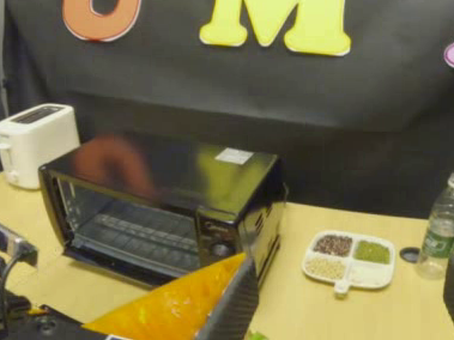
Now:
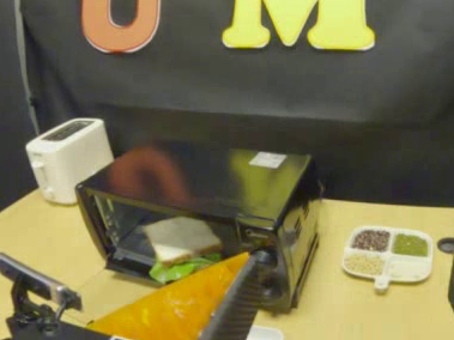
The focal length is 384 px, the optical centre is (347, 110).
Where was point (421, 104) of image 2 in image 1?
[390, 113]
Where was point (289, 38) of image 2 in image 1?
[265, 39]
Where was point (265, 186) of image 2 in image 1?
[229, 181]
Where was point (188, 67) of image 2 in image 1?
[163, 60]
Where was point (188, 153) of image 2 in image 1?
[155, 145]
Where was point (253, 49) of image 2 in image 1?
[229, 47]
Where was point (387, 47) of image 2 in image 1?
[362, 54]
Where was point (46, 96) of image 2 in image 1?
[18, 79]
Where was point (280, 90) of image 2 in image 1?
[253, 90]
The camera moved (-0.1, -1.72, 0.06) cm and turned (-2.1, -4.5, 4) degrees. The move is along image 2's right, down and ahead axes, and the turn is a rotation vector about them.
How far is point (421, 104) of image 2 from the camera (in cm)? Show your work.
In image 1: (390, 113)
Lens distortion: small
With the camera's turn undone = (390, 113) rotated by (2.1, 4.5, -4) degrees = (420, 95)
Parallax in y = 95 - 104 = -9 px, too small to triangulate
Depth ~ 81.2 cm
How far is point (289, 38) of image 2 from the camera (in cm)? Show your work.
In image 1: (265, 39)
Lens distortion: too large to triangulate
Depth ~ 81.5 cm
